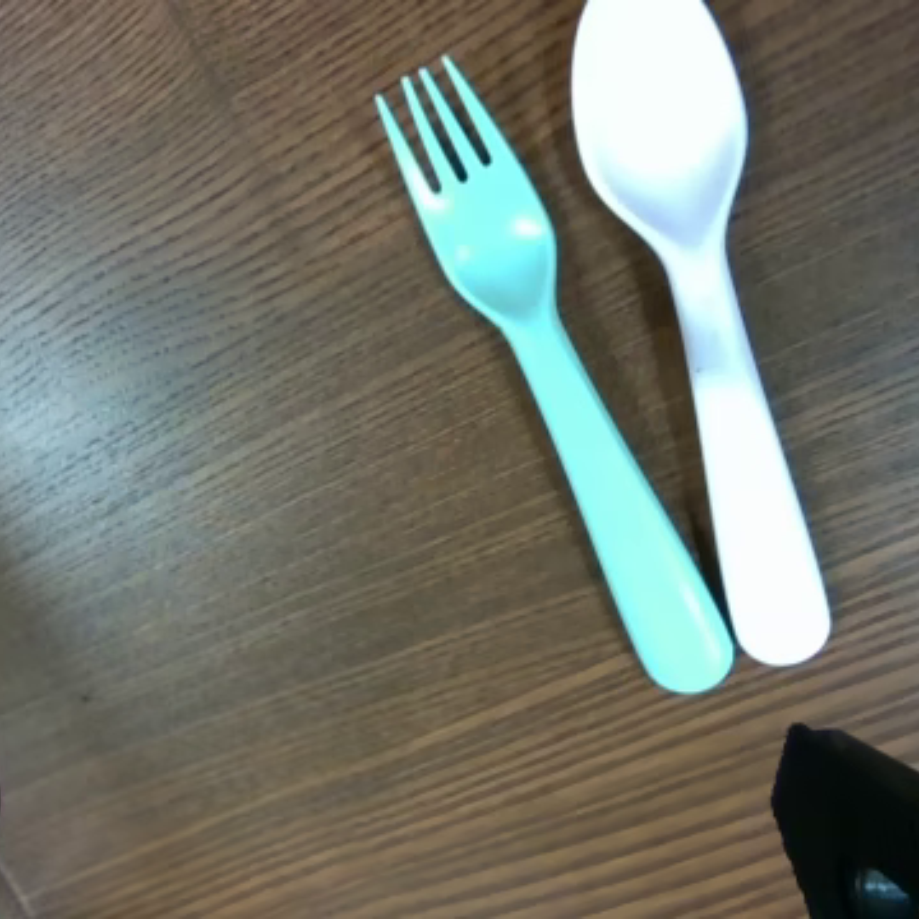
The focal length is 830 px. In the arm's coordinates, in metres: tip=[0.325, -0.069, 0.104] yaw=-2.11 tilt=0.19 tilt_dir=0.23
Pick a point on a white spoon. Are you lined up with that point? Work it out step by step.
White spoon: at (659, 116)
Spot straight below the gripper: (469, 462)
Gap right in the image ≈ 0.037 m
Gap up in the image ≈ 0.080 m
Image right, in the arm's axes = (cos(yaw), sin(yaw)) = (cos(-2.11), sin(-2.11)) = (-0.513, -0.858)
Image up, in the arm's axes = (-sin(yaw), cos(yaw)) = (0.858, -0.513)
Move = gap right * image right + gap up * image up = 0.037 * (-0.513, -0.858) + 0.080 * (0.858, -0.513) = (0.050, -0.073) m
Target = tip + move = (0.325, -0.069) + (0.050, -0.073) = (0.375, -0.142) m
Length of the move = sqrt(0.050^2 + (-0.073)^2) = 0.088 m
Lined up (within 0.02 m)? 0.088 >= 0.02, so no
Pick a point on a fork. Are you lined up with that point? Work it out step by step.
Fork: at (483, 218)
Spot straight below the gripper: (469, 462)
Gap right in the image ≈ 0.002 m
Gap up in the image ≈ 0.058 m
Image right, in the arm's axes = (cos(yaw), sin(yaw)) = (cos(-2.11), sin(-2.11)) = (-0.513, -0.858)
Image up, in the arm's axes = (-sin(yaw), cos(yaw)) = (0.858, -0.513)
Move = gap right * image right + gap up * image up = 0.002 * (-0.513, -0.858) + 0.058 * (0.858, -0.513) = (0.049, -0.031) m
Target = tip + move = (0.325, -0.069) + (0.049, -0.031) = (0.374, -0.100) m
Length of the move = sqrt(0.049^2 + (-0.031)^2) = 0.058 m
Lined up (within 0.02 m)? 0.058 >= 0.02, so no
